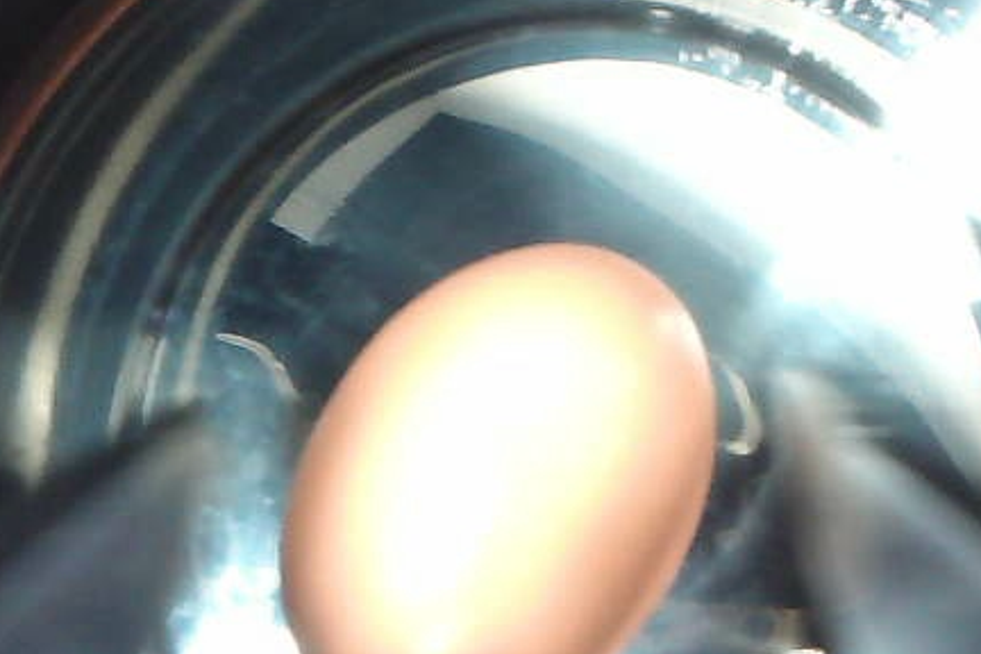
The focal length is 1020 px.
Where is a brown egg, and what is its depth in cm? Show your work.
Location: (500, 487)
Edge pixels: (339, 388), (659, 601)
Size in pixels = √((659 − 339)² + (601 − 388)²) = 384 px
Actual size ≈ 3.7 cm
Depth = focal length × actual size / size in pixels = 1020 × 3.7 / 384 = 9.8 cm
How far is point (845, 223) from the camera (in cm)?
14.8
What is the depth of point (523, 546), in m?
0.09
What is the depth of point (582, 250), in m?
0.11
